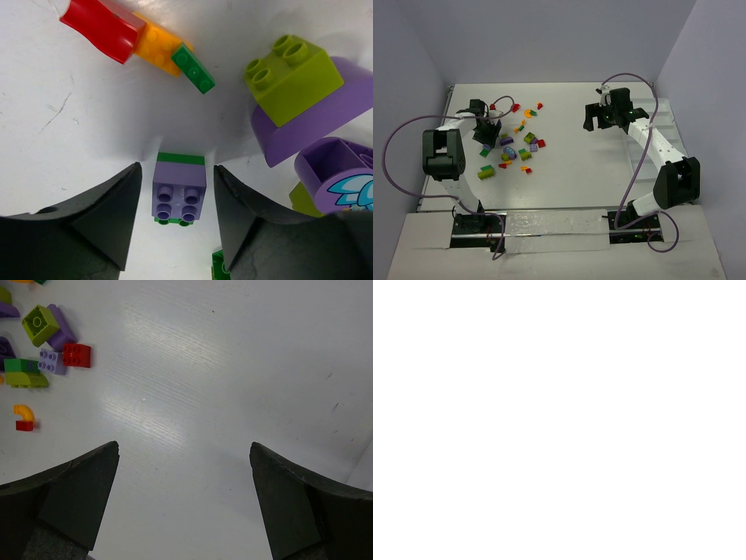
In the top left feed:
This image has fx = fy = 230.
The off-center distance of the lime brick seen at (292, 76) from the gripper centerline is 4.9 cm to the right.
